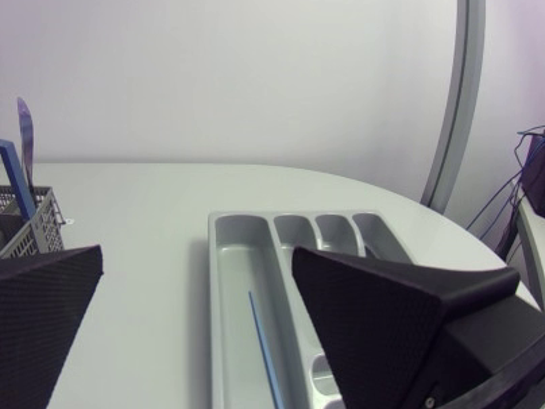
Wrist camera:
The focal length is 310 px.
point column 252, row 294 camera range: 388 millimeters
sensor-to-point column 146, row 219 distance: 497 millimeters
range to point column 201, row 336: 319 millimeters
shallower of point column 378, row 215 and point column 437, row 112: Point column 378, row 215
less depth (point column 399, row 170 vs point column 43, row 346): Point column 43, row 346
